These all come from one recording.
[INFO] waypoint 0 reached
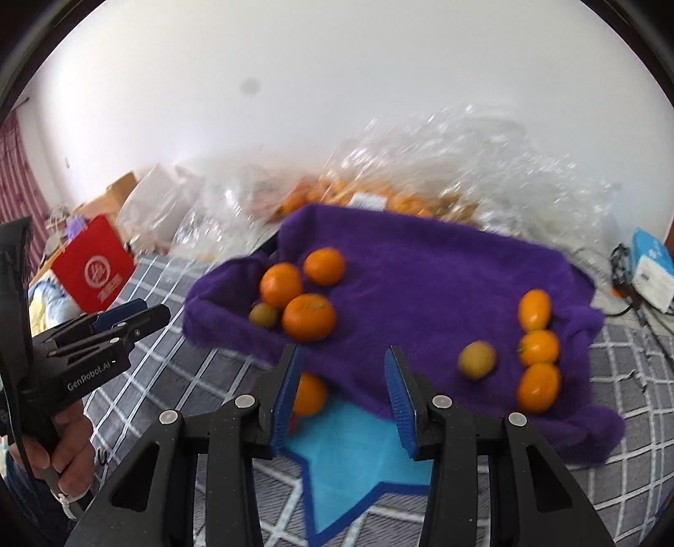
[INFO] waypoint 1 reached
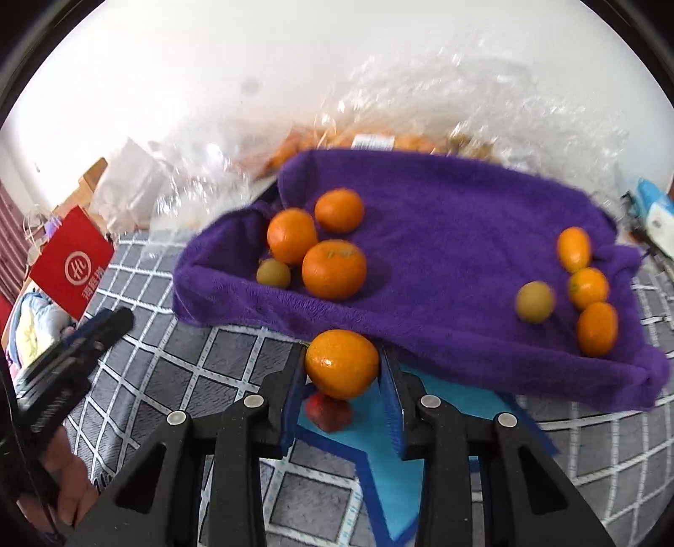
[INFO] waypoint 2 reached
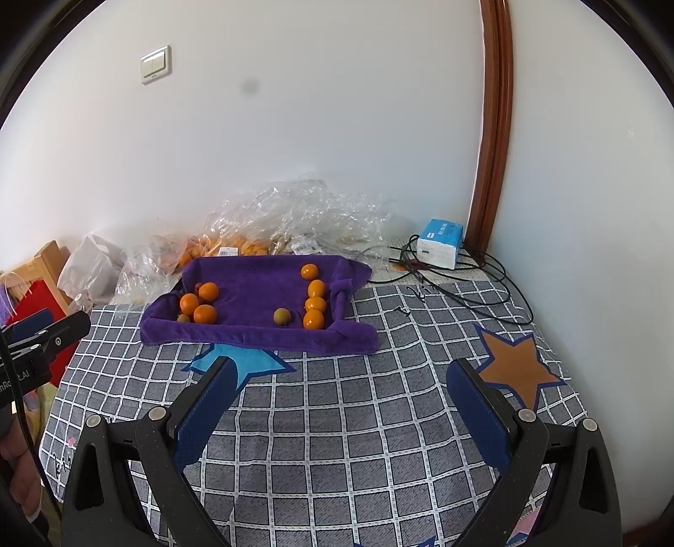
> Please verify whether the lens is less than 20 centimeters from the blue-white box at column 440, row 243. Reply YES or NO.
NO
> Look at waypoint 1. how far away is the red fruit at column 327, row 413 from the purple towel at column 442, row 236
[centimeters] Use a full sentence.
A string stretched from the purple towel at column 442, row 236 to the red fruit at column 327, row 413 would measure 16.0 centimeters.
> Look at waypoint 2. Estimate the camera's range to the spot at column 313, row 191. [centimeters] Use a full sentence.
In camera coordinates, the spot at column 313, row 191 has a depth of 57.3 centimeters.
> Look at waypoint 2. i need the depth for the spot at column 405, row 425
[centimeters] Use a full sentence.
The camera is separated from the spot at column 405, row 425 by 26.6 centimeters.
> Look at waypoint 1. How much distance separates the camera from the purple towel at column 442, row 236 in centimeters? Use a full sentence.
Along the camera's viewing axis, the purple towel at column 442, row 236 is 19.9 centimeters out.
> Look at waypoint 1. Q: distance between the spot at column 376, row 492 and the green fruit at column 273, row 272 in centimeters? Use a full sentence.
Between the spot at column 376, row 492 and the green fruit at column 273, row 272, the distance is 14.8 centimeters.
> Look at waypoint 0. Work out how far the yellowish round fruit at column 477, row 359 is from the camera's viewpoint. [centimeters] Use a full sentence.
Looking through the camera, the yellowish round fruit at column 477, row 359 is about 15.8 centimeters away.
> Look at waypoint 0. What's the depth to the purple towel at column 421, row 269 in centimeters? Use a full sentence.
The camera's distance to the purple towel at column 421, row 269 comes out to 26.5 centimeters.
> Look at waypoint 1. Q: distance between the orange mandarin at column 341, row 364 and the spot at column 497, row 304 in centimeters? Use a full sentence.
In the real scene, the orange mandarin at column 341, row 364 and the spot at column 497, row 304 are separated by 11.7 centimeters, point to point.
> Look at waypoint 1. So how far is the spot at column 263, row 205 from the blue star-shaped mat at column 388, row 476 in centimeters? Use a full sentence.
The 3D distance between the spot at column 263, row 205 and the blue star-shaped mat at column 388, row 476 comes to 21.3 centimeters.
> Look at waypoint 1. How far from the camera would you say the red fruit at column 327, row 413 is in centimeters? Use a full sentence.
The picture puts the red fruit at column 327, row 413 at a depth of 11.7 centimeters.
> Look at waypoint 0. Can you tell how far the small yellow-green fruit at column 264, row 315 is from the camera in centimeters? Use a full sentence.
From the lens, the small yellow-green fruit at column 264, row 315 is about 21.6 centimeters away.
